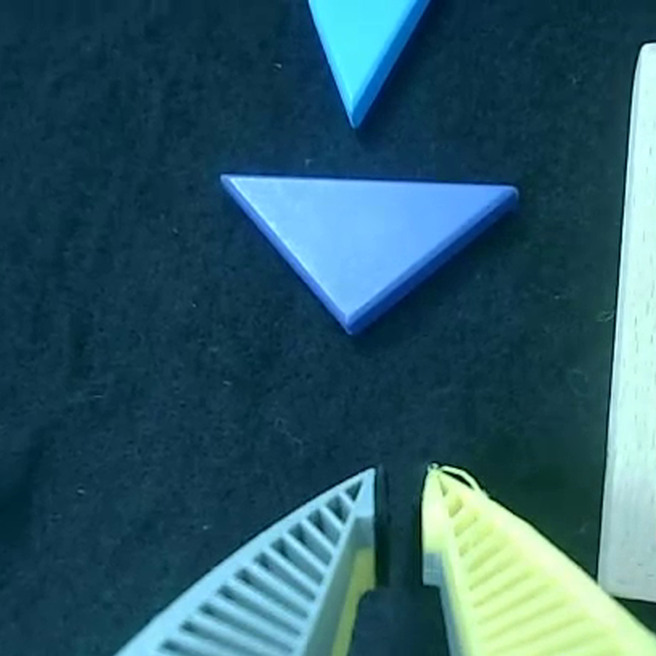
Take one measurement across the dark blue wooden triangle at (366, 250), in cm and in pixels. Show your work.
True size: about 3.2 cm
Edges: (364, 329), (369, 181)
Apparent size = sqrt((369 - 364)^2 + (329 - 181)^2) = 148 px
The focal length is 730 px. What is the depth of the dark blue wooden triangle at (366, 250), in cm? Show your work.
Depth = focal length * true size / apparent size = 730 * 3.2 / 148 = 15.8 cm
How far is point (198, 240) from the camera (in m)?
0.167
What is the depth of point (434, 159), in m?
0.167
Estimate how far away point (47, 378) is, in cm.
16.2
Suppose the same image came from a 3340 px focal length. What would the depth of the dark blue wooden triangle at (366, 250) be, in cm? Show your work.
Depth = focal length * true size / apparent size = 3340 * 3.2 / 148 = 72.2 cm
